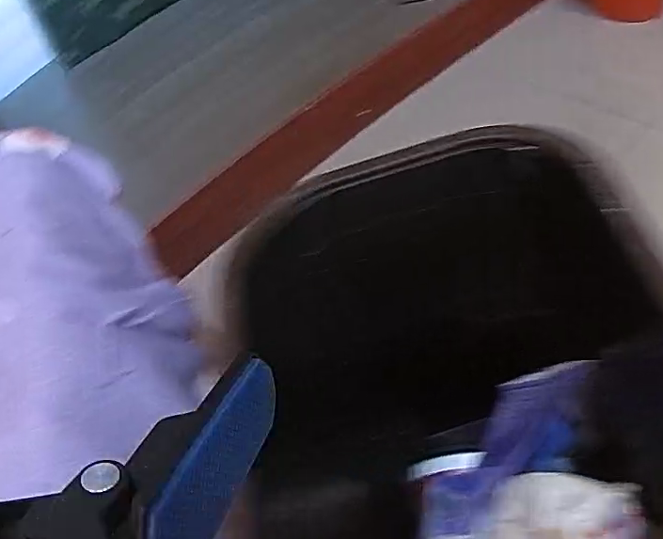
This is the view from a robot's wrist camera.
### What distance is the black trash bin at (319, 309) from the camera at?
The camera is separated from the black trash bin at (319, 309) by 36.3 cm.

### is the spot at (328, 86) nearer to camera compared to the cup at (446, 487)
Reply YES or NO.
NO

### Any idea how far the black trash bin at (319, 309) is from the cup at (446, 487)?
From the black trash bin at (319, 309) to the cup at (446, 487) it is 14.2 cm.

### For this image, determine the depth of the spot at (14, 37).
The spot at (14, 37) lies at roughly 221.1 cm from the camera.

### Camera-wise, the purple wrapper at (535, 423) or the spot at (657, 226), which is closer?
Of the purple wrapper at (535, 423) and the spot at (657, 226), the lower depth value goes to the purple wrapper at (535, 423).

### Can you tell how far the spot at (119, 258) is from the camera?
The spot at (119, 258) sits 34.5 cm from the camera.

